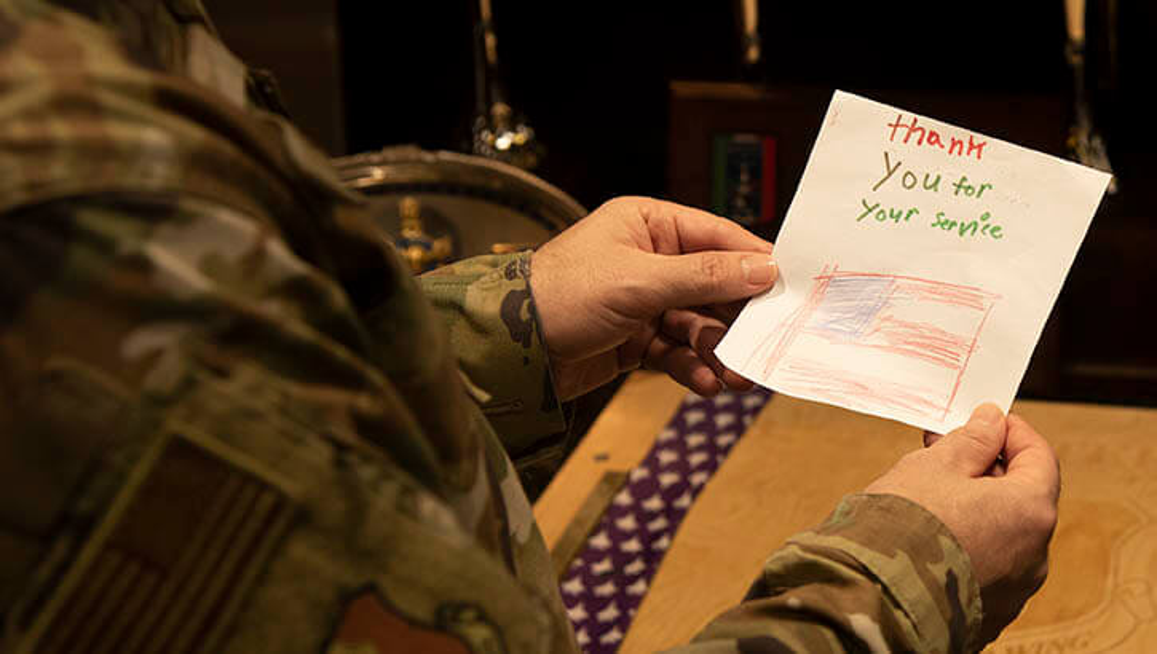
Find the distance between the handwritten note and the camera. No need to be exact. 0.85 m.
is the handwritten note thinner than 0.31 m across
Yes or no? Yes.
